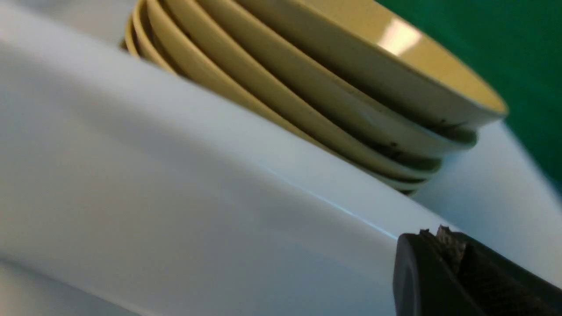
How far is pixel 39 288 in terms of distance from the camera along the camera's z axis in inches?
7.41

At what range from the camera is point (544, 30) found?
0.600 m

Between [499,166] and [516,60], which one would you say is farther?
[516,60]

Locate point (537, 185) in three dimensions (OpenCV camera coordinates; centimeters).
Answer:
(20.8, 1.9, 32.5)

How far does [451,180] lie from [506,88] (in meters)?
0.352

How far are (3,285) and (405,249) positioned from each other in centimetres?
17.8

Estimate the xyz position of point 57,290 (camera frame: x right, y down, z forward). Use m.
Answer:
(-0.109, 0.062, 0.192)

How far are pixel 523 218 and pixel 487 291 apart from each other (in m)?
0.263

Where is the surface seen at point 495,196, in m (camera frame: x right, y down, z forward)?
(0.182, 0.029, 0.342)

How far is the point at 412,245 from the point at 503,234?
25.2cm

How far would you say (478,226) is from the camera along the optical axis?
338 mm

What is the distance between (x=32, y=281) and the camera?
0.619 ft

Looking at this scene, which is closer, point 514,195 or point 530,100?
point 514,195

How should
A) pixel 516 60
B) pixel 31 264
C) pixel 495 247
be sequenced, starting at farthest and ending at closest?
pixel 516 60 > pixel 495 247 > pixel 31 264

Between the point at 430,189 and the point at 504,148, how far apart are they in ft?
0.257

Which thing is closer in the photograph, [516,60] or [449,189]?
[449,189]

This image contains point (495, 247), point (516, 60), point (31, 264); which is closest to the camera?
point (31, 264)

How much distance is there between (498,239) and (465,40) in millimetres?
406

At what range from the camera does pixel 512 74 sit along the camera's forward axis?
63.9cm

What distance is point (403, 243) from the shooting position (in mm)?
115

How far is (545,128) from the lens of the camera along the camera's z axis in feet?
2.254

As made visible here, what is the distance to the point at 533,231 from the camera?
29.6 cm

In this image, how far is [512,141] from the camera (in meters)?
0.377
